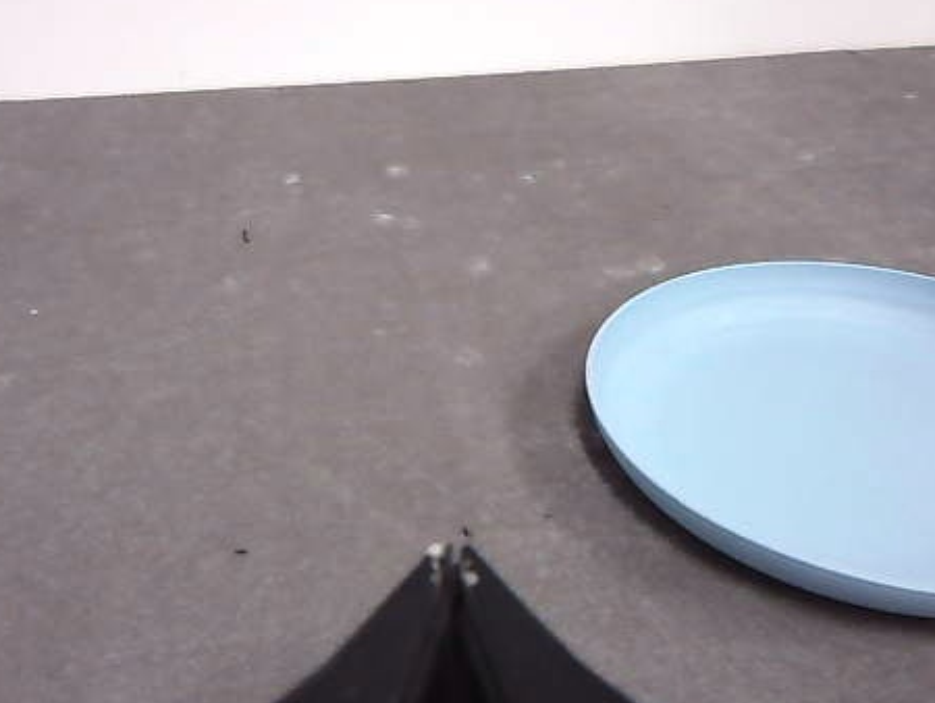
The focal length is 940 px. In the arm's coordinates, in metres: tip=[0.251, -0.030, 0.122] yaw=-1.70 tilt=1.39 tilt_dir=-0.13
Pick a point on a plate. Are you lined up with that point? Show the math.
Plate: pixel (852, 429)
Going straight down, the gripper lands: below the picture
Error right in the picture ≈ 0.148 m
Error up in the picture ≈ 0.193 m
Picture right, in the arm's axes = (cos(yaw), sin(yaw)) = (cos(-1.70), sin(-1.70)) = (-0.129, -0.992)
Picture up, in the arm's axes = (-sin(yaw), cos(yaw)) = (0.992, -0.129)
Move = error right * picture right + error up * picture up = 0.148 * (-0.129, -0.992) + 0.193 * (0.992, -0.129) = (0.172, -0.172) m
New position = tip + move = (0.251, -0.030) + (0.172, -0.172) = (0.423, -0.202) m
Length of the move = sqrt(0.172^2 + (-0.172)^2) = 0.243 m
Lined up (within 0.02 m)? 0.243 >= 0.02, so no
